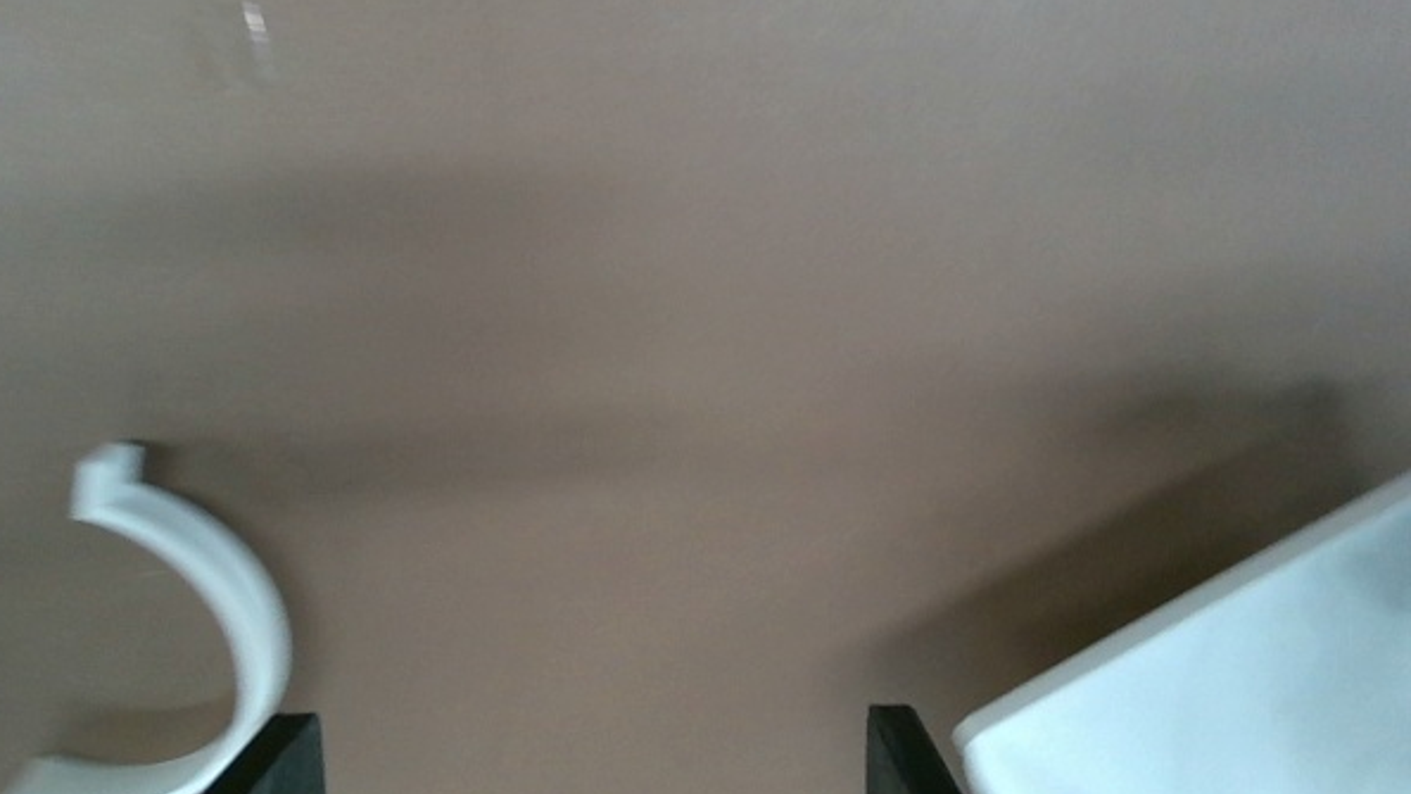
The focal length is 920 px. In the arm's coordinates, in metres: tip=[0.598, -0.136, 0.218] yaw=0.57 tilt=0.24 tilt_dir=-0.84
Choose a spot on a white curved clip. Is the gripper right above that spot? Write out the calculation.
White curved clip: pixel (58, 788)
Where the gripper would land: (608, 355)
Error right in the picture ≈ -0.261 m
Error up in the picture ≈ -0.194 m
Picture right, in the arm's axes = (cos(yaw), sin(yaw)) = (cos(0.57), sin(0.57)) = (0.842, 0.540)
Picture up, in the arm's axes = (-sin(yaw), cos(yaw)) = (-0.540, 0.842)
Move = error right × picture right + error up × picture up = -0.261 × (0.842, 0.540) + (-0.194) × (-0.540, 0.842) = (-0.115, -0.304) m
Goal = tip + move = (0.598, -0.136) + (-0.115, -0.304) = (0.483, -0.440) m
Length of the move = √((-0.115)² + (-0.304)²) = 0.325 m
Lined up (within 0.02 m)? 0.325 ≥ 0.02, so no
